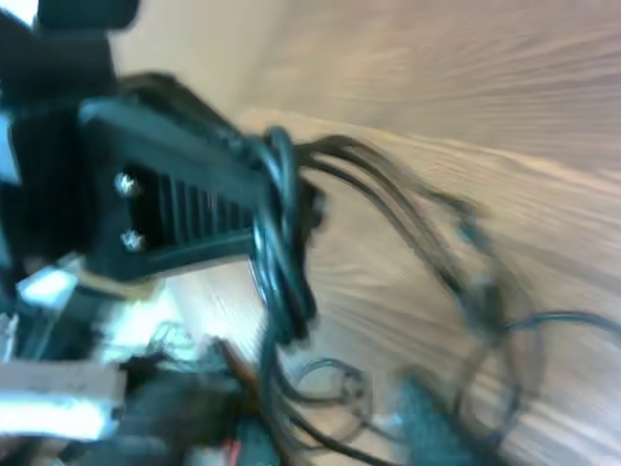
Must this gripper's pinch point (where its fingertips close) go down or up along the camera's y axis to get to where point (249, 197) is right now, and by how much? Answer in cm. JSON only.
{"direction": "up", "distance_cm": 4.6}

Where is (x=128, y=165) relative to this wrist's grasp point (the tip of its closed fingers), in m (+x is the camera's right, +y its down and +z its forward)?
(-0.058, -0.056, 0.040)

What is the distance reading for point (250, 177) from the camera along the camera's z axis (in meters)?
0.136

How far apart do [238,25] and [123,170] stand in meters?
0.892

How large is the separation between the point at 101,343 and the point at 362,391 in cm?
362.0

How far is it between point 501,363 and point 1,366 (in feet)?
1.385

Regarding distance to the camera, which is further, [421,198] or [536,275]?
[421,198]

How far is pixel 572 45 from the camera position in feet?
1.229

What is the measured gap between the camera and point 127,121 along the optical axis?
0.127 meters

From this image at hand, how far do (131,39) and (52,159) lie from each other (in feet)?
2.701

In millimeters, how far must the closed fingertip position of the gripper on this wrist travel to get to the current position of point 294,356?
409

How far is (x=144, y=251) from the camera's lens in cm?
15.1

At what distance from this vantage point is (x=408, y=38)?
567mm

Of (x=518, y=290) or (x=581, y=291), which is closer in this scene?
(x=581, y=291)

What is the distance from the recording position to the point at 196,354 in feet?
2.133

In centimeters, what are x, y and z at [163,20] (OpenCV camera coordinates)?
(-29.5, -42.8, 83.3)

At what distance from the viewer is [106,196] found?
0.455ft

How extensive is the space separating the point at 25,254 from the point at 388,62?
54.4 centimetres

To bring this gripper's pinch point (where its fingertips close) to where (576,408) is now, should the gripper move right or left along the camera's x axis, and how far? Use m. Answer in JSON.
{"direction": "right", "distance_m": 0.172}

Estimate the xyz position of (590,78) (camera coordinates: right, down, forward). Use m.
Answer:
(0.235, -0.130, 0.350)

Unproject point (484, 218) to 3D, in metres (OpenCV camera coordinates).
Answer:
(0.154, -0.013, 0.374)

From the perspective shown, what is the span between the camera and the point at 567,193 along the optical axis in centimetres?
32.7

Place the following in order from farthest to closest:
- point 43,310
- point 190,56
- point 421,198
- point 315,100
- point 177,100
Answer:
point 43,310 → point 190,56 → point 315,100 → point 421,198 → point 177,100

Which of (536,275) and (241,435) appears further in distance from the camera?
(241,435)

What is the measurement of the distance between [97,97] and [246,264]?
1.746 ft

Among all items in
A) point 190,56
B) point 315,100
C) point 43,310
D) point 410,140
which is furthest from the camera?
point 43,310

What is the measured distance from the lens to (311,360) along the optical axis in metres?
0.466
